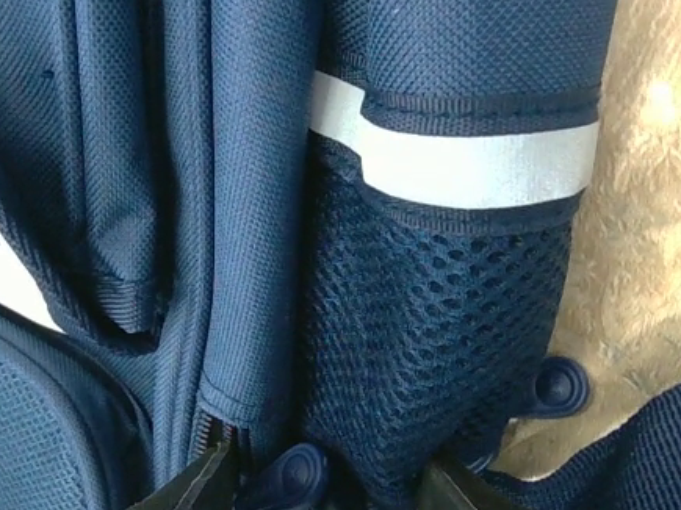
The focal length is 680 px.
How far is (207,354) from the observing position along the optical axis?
0.128m

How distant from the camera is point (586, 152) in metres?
0.104

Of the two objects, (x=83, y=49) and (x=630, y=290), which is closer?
(x=83, y=49)

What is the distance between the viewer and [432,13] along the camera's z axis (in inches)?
3.62

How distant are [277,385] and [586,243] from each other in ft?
0.226

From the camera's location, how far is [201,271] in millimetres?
124

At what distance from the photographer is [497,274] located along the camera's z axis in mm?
104

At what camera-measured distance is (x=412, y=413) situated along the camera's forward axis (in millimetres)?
115

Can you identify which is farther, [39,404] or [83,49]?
[39,404]

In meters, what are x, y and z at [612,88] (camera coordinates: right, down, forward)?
(0.052, -0.032, 0.131)

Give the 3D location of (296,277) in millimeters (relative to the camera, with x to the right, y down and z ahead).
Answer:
(-8, 4, 119)

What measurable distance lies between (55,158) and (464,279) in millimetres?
78

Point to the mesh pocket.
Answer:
(428,330)

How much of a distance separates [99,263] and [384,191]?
59 millimetres

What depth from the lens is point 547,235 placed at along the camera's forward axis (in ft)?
0.344

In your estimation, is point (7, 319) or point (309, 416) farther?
point (7, 319)

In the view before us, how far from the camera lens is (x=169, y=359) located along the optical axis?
0.454 feet

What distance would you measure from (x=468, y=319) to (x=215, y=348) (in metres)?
0.047
